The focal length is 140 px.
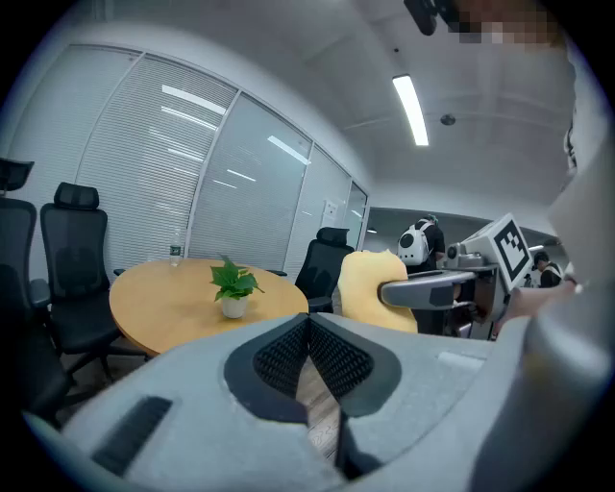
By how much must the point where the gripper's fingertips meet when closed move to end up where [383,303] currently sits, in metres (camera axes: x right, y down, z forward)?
(0.076, 0.014, 0.037)

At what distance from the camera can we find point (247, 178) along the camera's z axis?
1.276 meters

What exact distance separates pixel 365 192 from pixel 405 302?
3.391 meters

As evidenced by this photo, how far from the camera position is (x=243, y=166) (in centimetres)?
122.4

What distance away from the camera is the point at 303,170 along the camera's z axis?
1739 millimetres

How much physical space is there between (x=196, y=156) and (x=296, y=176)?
1.100m

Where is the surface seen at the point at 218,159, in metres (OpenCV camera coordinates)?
(-0.797, -0.748, 1.049)

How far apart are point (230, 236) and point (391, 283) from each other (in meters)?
1.406

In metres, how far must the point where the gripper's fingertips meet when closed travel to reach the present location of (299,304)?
0.667

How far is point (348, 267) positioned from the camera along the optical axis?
0.181 m

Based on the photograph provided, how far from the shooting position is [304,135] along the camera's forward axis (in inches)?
64.54

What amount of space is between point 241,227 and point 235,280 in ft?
3.298

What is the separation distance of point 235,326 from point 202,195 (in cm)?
111.9

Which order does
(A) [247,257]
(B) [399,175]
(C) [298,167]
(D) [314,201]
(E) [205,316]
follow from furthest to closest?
(B) [399,175] > (D) [314,201] > (C) [298,167] > (A) [247,257] > (E) [205,316]

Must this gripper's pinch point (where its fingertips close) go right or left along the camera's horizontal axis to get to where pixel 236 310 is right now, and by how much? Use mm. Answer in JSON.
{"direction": "left", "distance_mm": 265}

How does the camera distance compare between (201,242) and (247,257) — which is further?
(247,257)

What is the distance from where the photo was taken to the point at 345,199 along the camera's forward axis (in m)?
2.523

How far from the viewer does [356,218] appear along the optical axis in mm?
3048

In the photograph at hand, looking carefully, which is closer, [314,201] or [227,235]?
[227,235]

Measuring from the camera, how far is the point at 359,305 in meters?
0.155

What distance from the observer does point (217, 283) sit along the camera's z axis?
429mm

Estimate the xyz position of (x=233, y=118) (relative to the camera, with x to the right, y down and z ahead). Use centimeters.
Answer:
(-72.0, -118.7, 102.3)

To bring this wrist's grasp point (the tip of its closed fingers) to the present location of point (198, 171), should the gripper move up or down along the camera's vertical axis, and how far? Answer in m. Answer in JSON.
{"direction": "up", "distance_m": 0.653}

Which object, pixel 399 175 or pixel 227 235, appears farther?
pixel 399 175

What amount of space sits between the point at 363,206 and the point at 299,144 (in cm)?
214.6

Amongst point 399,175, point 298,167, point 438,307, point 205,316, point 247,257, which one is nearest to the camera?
point 438,307

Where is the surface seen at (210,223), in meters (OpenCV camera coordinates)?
(-0.859, -0.179, 1.123)
